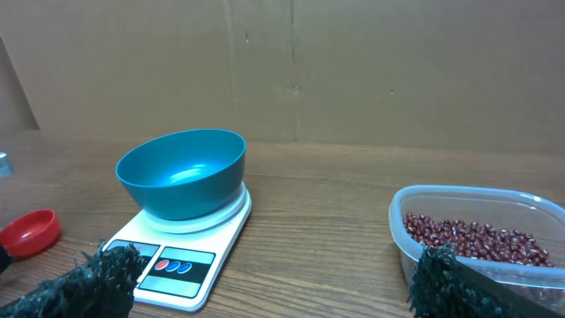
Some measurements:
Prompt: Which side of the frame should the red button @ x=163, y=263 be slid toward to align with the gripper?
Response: right

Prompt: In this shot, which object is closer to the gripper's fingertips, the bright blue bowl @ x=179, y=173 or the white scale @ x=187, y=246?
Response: the white scale

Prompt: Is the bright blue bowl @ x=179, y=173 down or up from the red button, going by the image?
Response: up

